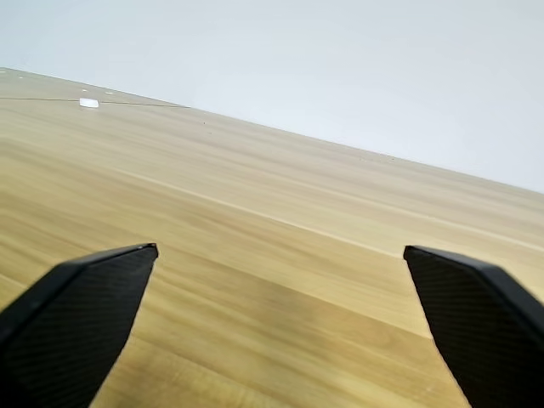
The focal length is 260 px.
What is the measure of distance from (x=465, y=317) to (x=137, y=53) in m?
0.745

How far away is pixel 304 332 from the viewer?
0.461 feet

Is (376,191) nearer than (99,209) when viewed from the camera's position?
No

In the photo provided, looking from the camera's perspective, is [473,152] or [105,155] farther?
[473,152]

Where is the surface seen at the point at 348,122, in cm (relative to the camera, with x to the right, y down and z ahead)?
(15.1, -20.7, 54.7)

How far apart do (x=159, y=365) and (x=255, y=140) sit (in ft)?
1.430

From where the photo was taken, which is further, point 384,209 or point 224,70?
point 224,70

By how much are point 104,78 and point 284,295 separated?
2.434 feet

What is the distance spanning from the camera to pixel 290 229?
0.232 m

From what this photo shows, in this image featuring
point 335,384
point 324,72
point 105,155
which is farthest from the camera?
point 324,72

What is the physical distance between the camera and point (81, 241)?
170 mm

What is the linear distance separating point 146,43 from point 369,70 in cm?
47.9

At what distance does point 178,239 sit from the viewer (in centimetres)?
19.0

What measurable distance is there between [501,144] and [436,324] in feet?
2.009

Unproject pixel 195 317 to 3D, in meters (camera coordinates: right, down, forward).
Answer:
(-0.043, 0.052, 0.137)

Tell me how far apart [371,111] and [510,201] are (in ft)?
0.977

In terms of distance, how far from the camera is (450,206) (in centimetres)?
37.0

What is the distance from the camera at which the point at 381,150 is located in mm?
557

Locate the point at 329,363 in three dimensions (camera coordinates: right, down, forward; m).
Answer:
(0.026, 0.071, 0.128)

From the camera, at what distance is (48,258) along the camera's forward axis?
15.4cm

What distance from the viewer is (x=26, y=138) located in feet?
0.971

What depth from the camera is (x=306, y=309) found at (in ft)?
0.506

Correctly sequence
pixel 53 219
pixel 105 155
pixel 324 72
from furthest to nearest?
pixel 324 72
pixel 105 155
pixel 53 219
